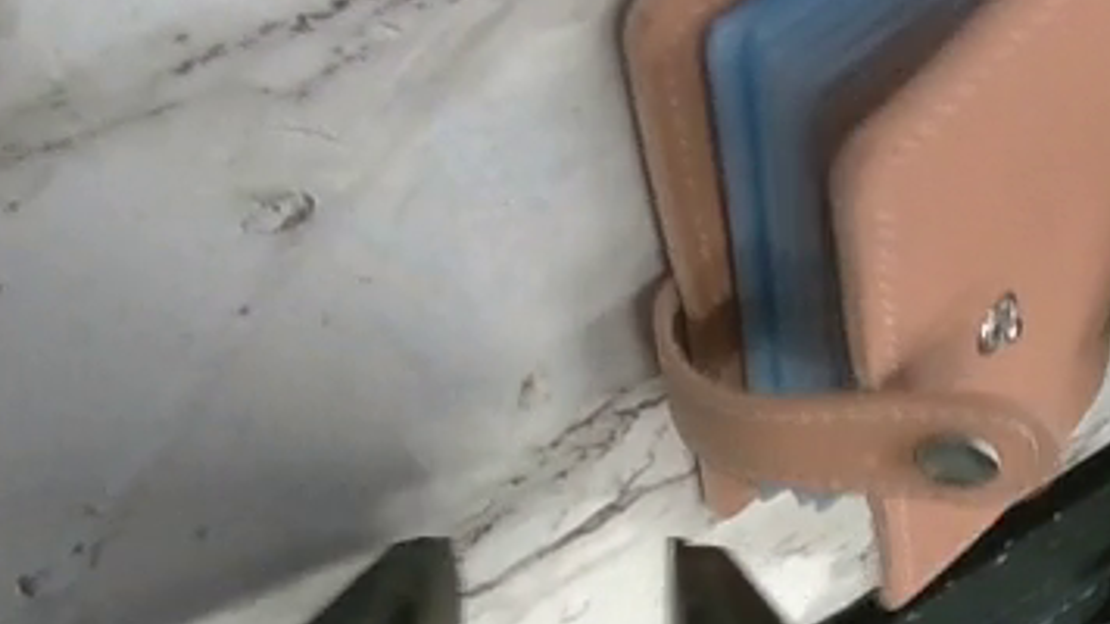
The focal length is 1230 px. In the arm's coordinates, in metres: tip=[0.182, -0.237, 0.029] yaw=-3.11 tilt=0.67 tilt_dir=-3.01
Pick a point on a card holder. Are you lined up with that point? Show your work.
Card holder: pixel (974, 198)
Where the gripper would land if it went straight down: (472, 476)
Offset right in the image ≈ 0.047 m
Offset up in the image ≈ 0.042 m
Image right, in the arm's axes = (cos(yaw), sin(yaw)) = (cos(-3.11), sin(-3.11)) = (-1.000, -0.032)
Image up, in the arm's axes = (-sin(yaw), cos(yaw)) = (0.032, -1.000)
Move = offset right × image right + offset up × image up = 0.047 × (-1.000, -0.032) + 0.042 × (0.032, -1.000) = (-0.046, -0.044) m
Target = tip + move = (0.182, -0.237) + (-0.046, -0.044) = (0.136, -0.281) m
Length of the move = √((-0.046)² + (-0.044)²) = 0.064 m
Lined up (within 0.02 m)? 0.064 ≥ 0.02, so no
